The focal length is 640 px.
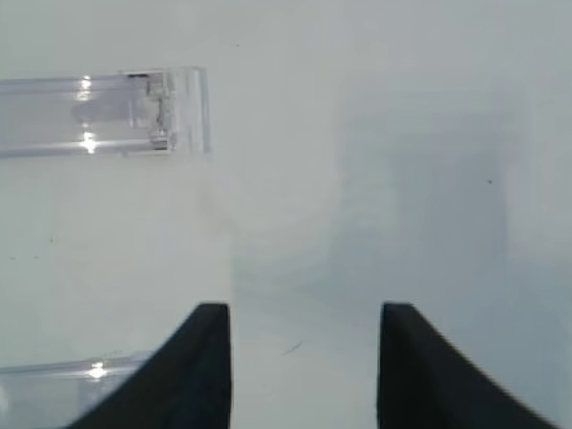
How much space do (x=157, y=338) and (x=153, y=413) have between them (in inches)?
8.51

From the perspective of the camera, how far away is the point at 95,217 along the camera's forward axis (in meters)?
0.287

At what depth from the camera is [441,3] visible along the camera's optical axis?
29.2 cm

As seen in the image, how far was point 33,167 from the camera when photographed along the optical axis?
286mm

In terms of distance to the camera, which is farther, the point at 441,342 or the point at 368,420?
the point at 368,420

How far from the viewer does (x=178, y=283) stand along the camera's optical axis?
29.0 centimetres

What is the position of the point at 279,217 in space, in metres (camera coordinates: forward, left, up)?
(0.291, 0.003, -0.001)

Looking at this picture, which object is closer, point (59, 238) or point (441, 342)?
point (441, 342)

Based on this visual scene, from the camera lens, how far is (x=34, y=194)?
0.938ft

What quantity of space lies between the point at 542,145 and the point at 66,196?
217 millimetres

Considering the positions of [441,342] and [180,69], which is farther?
[180,69]

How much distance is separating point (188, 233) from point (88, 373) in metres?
0.075

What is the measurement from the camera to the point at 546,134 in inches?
11.61

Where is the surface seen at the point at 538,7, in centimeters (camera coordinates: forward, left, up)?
(29.3, -11.6, 9.5)

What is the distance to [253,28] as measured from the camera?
0.946 feet

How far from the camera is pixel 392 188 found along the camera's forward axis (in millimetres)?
293

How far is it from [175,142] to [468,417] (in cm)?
22.9

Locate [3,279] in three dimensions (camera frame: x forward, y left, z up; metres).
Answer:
(0.286, 0.123, -0.028)

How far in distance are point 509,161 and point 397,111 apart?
2.25 inches

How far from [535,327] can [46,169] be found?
23.3 cm

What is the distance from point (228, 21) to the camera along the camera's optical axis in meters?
0.288
